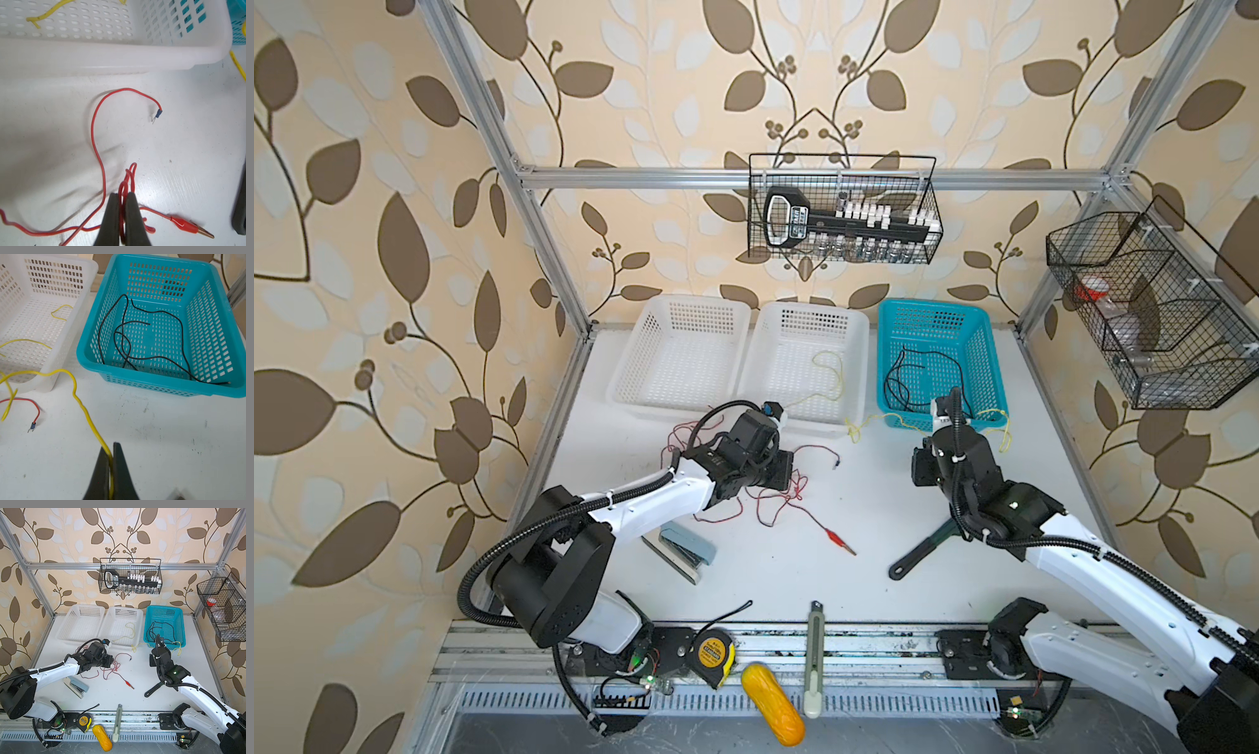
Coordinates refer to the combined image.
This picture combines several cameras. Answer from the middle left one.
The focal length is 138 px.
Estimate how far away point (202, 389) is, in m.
0.186
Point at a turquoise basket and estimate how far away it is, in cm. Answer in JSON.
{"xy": [164, 385], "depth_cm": 19.0}
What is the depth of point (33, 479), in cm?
22.2
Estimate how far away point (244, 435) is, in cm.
25.8
